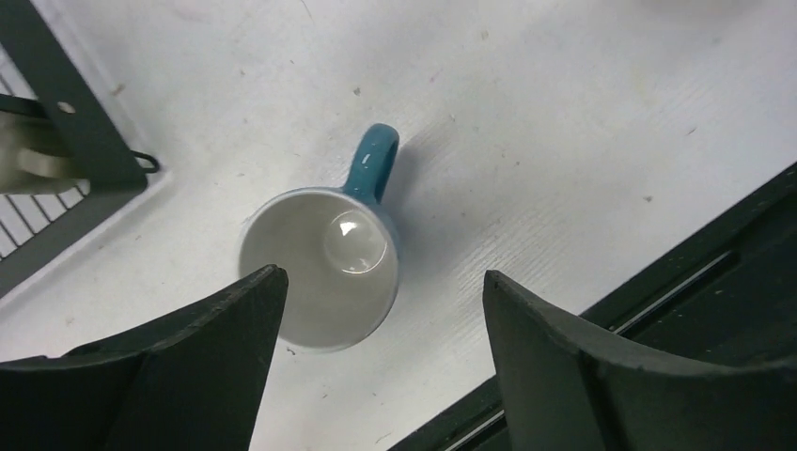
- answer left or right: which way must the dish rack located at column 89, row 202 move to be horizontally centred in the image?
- right
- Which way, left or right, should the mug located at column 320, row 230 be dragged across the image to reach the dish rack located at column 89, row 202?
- left
